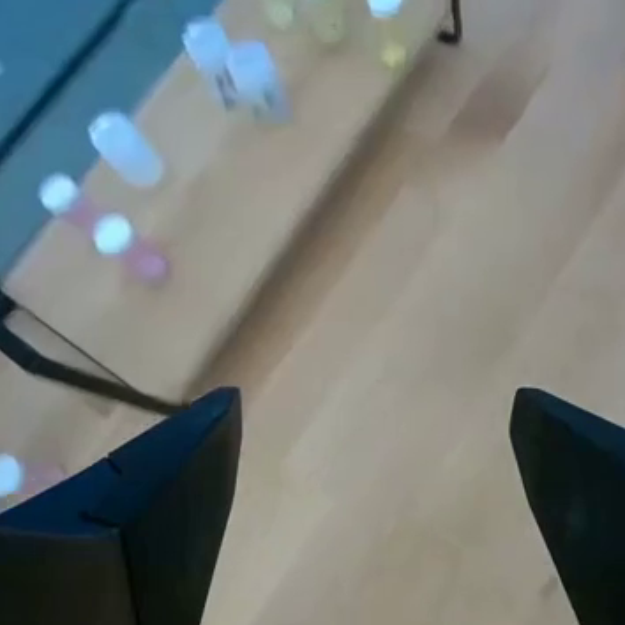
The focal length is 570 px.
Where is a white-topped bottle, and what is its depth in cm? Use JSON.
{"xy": [119, 244], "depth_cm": 38.5}
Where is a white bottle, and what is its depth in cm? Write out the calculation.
Pixel: (253, 71)
Edge pixels: (242, 43), (271, 120)
Size in pixels = √((271 − 242)² + (120 − 43)²) = 82 px
Actual size ≈ 6.0 cm
Depth = focal length × actual size ÷ size in pixels = 570 × 6.0 ÷ 82 = 41.7 cm
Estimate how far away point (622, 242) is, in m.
0.419
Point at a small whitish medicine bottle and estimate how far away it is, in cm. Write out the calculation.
Pixel: (124, 147)
Edge pixels: (98, 117), (155, 184)
Size in pixels = √((155 − 98)² + (184 − 117)²) = 88 px
Actual size ≈ 6.5 cm
Depth = focal length × actual size ÷ size in pixels = 570 × 6.5 ÷ 88 = 42.1 cm
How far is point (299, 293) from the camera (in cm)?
46.1
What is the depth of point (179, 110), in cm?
49.0
